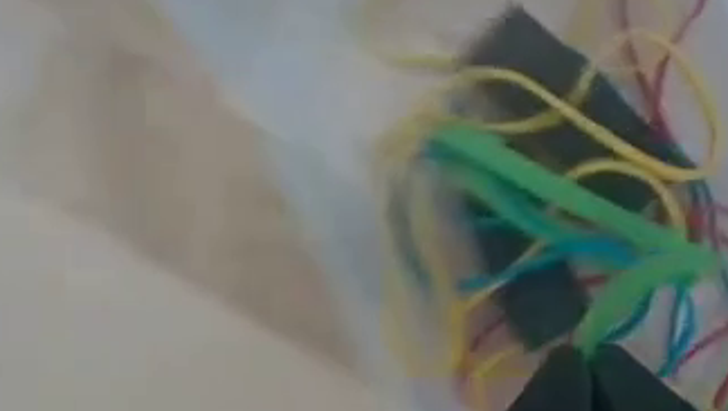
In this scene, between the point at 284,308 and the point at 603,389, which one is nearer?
the point at 603,389

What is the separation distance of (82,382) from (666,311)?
0.167 meters

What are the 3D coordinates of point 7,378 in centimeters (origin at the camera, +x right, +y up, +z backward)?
(-9.8, -4.9, -22.3)

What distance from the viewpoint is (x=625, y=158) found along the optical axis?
0.188 metres

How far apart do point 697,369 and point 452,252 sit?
7.9cm

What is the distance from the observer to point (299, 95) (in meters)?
0.215

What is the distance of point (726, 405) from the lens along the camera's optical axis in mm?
194

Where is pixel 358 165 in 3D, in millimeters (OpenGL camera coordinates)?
(-1, 11, -212)

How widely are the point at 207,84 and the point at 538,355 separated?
120 millimetres

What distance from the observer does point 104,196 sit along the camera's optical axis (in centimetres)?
22.1

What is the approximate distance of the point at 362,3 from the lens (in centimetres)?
21.4

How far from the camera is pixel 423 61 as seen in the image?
211mm

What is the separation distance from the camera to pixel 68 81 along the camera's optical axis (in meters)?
0.224

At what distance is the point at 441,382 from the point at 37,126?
0.436ft

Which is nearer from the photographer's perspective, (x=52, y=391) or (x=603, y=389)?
(x=603, y=389)

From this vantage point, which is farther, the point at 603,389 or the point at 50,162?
the point at 50,162

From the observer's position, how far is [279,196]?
0.215 metres

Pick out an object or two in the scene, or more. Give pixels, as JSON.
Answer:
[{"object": "green rubber band", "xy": [637, 290]}]
